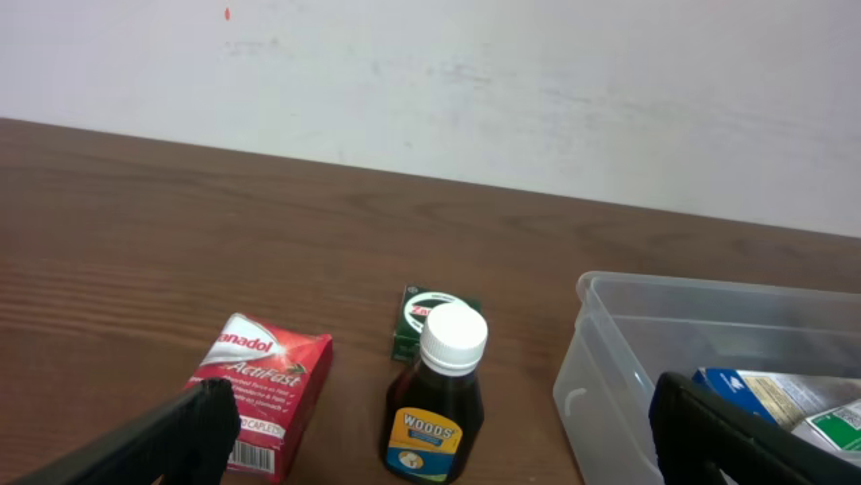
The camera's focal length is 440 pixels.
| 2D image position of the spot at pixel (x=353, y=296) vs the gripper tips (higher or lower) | higher |
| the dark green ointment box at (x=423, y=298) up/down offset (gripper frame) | down 4.6 inches |
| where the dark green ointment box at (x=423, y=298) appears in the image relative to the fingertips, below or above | above |
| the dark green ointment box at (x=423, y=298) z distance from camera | 13.6 inches |
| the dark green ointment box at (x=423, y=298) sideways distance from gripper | left 0.3 inches |
